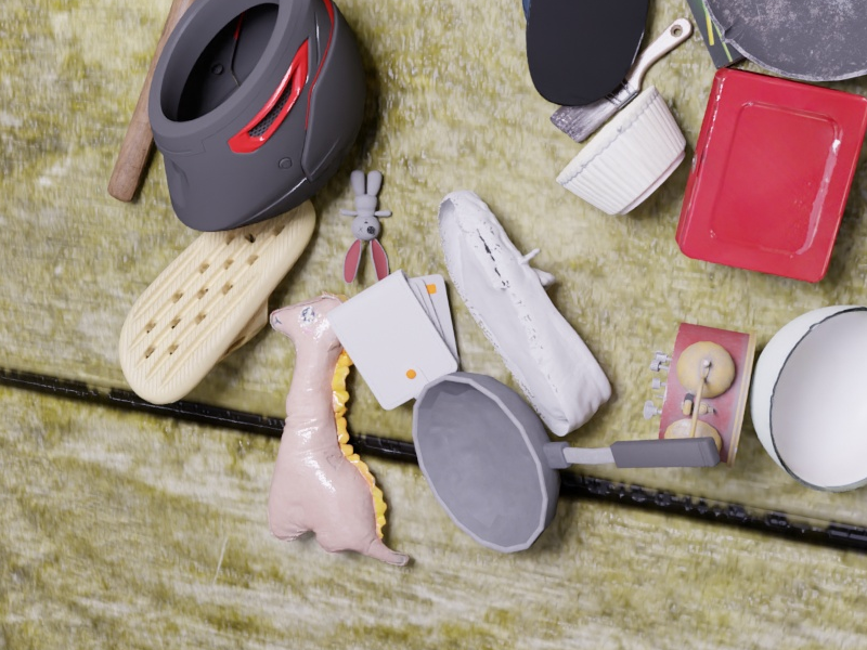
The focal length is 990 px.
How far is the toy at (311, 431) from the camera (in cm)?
101.2
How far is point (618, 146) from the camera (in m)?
0.823
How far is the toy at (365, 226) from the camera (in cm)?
98.4
